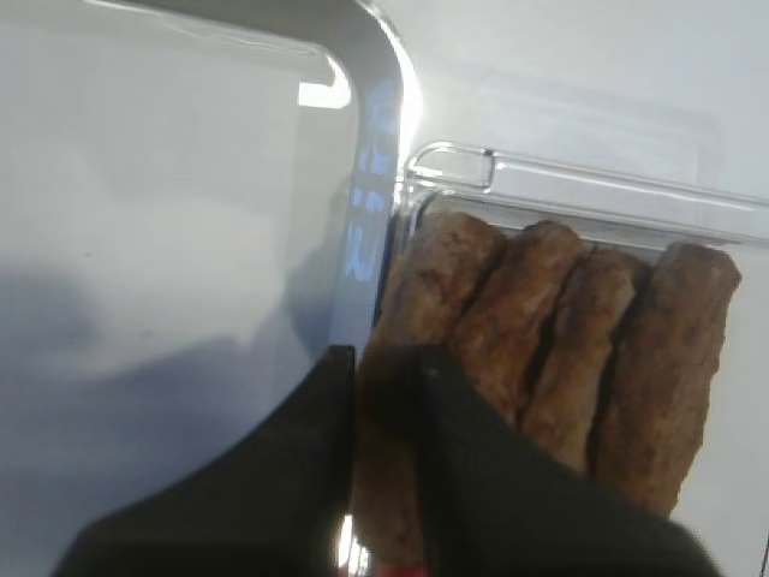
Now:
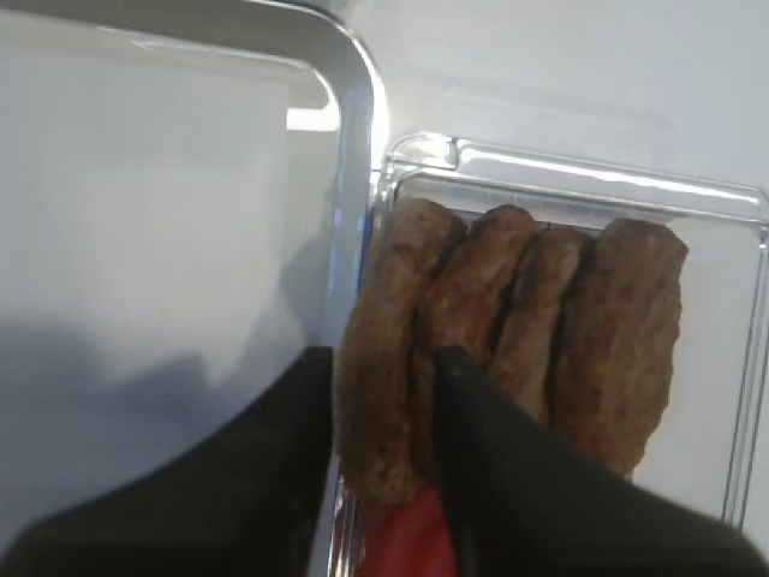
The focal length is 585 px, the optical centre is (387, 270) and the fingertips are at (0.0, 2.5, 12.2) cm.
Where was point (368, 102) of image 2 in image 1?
[395, 99]
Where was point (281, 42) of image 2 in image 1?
[300, 24]
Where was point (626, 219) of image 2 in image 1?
[684, 244]
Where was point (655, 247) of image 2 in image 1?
[719, 279]
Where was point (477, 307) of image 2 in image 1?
[517, 345]
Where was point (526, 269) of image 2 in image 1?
[572, 300]
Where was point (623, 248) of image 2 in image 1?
[685, 281]
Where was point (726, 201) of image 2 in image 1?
out of view
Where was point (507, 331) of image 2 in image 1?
[548, 372]
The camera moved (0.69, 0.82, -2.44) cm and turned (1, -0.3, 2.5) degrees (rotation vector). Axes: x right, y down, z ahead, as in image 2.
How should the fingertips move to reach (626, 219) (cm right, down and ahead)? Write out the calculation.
In image 1: (684, 244)
Lens distortion: small
Corrected for the turn = (684, 244) rotated by (-1, 0.3, -2.5) degrees = (686, 241)
Parallax in x = 686 - 626 = 60 px
Pixels from centre = 686 - 387 = 299 px
Depth = (focal length * move right - pixels from centre * move ahead) / parallax = (585 * 0.69 - 299 * (-2.44)) / 60 = (403.65 - (-729.56)) / 60 = 1133.21 / 60 = 18.9 cm
Right of the camera = (x - centre x) * depth / focal length = (626 - 387) * 18.9 / 585 = 7.7 cm
Down from the camera = (y - centre y) * depth / focal length = (219 - 270) * 18.9 / 585 = -1.6 cm
Offset = (right, down, depth) - fingertips = (7.7, -1.6, 18.9) - (0.0, 2.5, 12.2) = (7.7, -4.1, 6.7) cm
Between the fingers? no
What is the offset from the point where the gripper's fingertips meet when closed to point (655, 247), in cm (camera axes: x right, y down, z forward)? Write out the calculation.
In image 1: (719, 279)
Lens distortion: small
Corrected for the turn = (719, 279) rotated by (-1, 0.3, -2.5) degrees = (723, 275)
Parallax in x = 723 - 655 = 68 px
Pixels from centre = 723 - 387 = 336 px
Depth = (focal length * move right - pixels from centre * move ahead) / parallax = (585 * 0.69 - 336 * (-2.44)) / 68 = (403.65 - (-819.84)) / 68 = 1223.49 / 68 = 18.0 cm
Right of the camera = (x - centre x) * depth / focal length = (655 - 387) * 18.0 / 585 = 8.2 cm
Down from the camera = (y - centre y) * depth / focal length = (247 - 270) * 18.0 / 585 = -0.7 cm
Offset = (right, down, depth) - fingertips = (8.2, -0.7, 18.0) - (0.0, 2.5, 12.2) = (8.2, -3.2, 5.8) cm
Between the fingers? no
